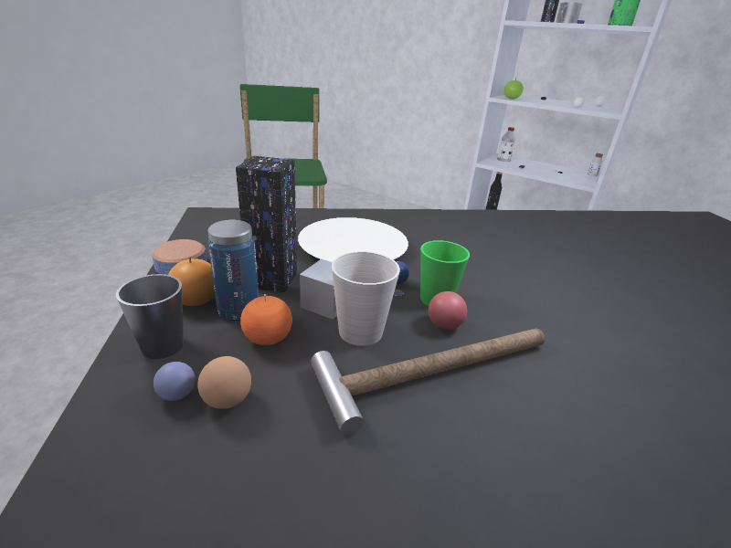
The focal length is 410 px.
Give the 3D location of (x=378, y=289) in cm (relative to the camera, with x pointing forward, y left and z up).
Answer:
(51.4, -1.7, -2.0)

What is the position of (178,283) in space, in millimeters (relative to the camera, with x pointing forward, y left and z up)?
(516, 235, -12)

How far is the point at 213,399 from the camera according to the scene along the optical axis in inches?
17.03

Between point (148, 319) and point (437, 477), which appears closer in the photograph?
point (437, 477)

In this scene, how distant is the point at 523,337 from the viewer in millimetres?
572

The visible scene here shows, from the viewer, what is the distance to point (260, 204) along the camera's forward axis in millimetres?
602

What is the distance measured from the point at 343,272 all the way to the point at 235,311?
0.541ft

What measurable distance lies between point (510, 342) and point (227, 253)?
1.309 ft

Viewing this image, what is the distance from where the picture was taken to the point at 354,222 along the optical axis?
911mm

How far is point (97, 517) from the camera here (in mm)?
353

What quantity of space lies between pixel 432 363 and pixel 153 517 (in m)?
0.33

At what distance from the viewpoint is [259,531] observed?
352mm

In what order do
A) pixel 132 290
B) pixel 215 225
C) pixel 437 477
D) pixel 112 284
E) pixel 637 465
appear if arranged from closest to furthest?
1. pixel 437 477
2. pixel 637 465
3. pixel 132 290
4. pixel 215 225
5. pixel 112 284

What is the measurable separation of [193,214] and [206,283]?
396 millimetres

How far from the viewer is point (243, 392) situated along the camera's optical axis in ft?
1.46

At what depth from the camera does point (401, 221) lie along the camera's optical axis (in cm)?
97.3

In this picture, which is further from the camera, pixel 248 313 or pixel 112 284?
pixel 112 284

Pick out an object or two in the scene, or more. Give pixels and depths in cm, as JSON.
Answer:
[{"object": "box", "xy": [270, 217], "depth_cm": 61.0}, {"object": "ball", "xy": [224, 382], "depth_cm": 43.2}, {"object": "can", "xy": [176, 254], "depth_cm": 69.1}, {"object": "cup", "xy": [439, 270], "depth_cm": 62.0}]
